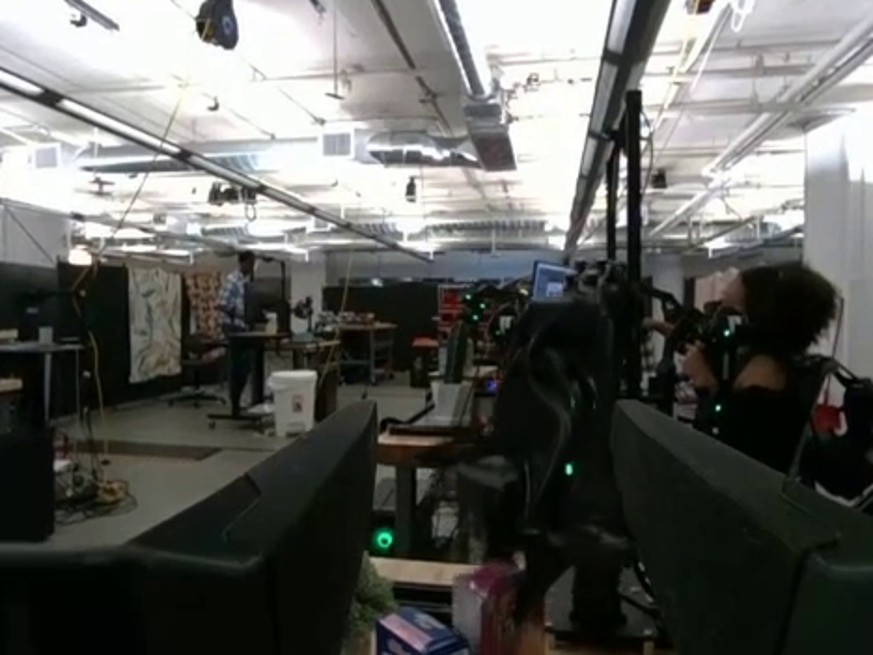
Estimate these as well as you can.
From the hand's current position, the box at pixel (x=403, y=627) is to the left.
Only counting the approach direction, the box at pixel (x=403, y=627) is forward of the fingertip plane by 0.27 meters.
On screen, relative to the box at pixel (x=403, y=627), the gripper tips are higher.
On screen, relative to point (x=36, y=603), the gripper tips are higher.
